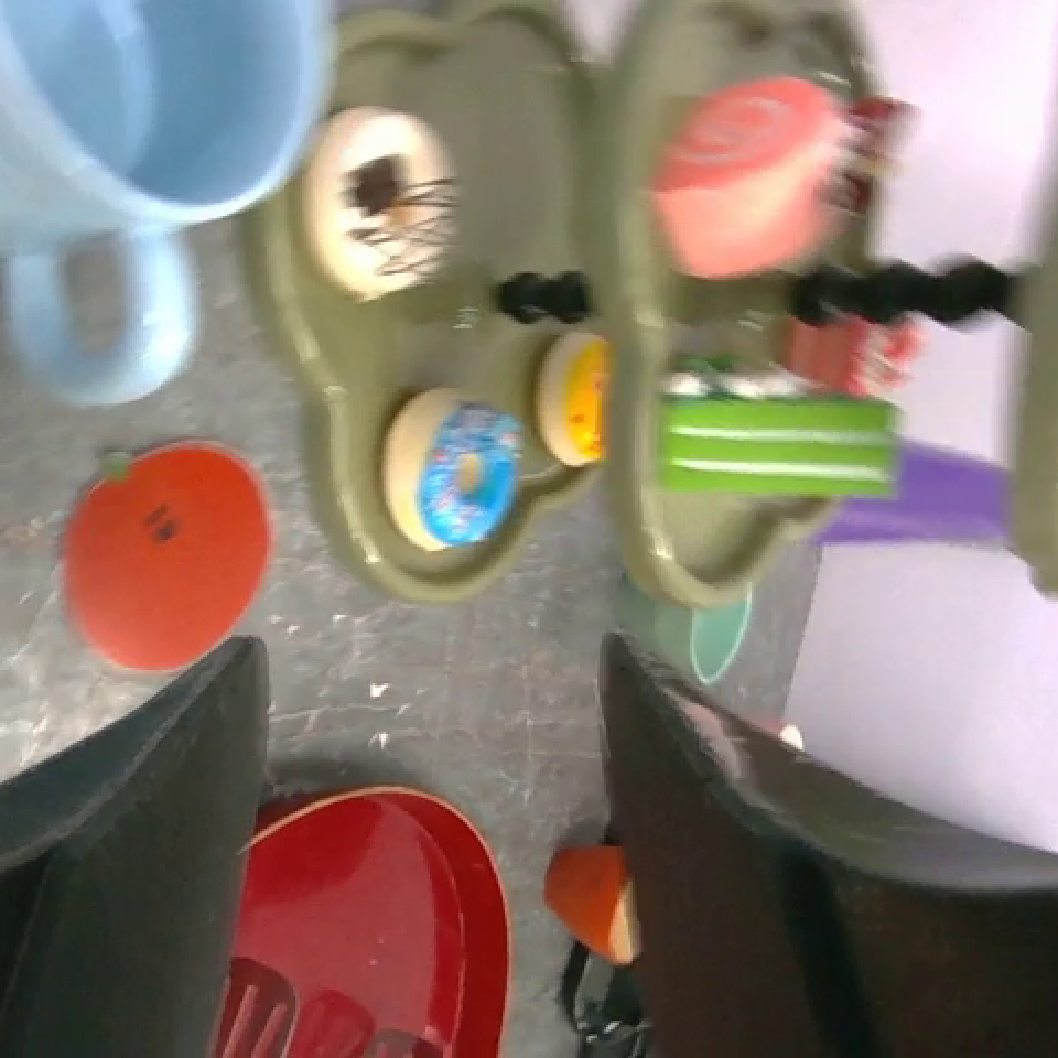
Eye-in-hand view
Rotate this image 180 degrees: would the pink cake slice near (748, 177) then appear lower than the green cake slice near (776, 441)?

Yes

Which is nearer the right edge of the frame, the green cake slice near (776, 441) or the blue-iced sprinkle donut?

The green cake slice

A speaker who always confuses left and right asks for 'the left one' of the blue-iced sprinkle donut and the green cake slice near (776, 441) in this picture. Which do they actually want, the blue-iced sprinkle donut or the green cake slice near (776, 441)?

The green cake slice

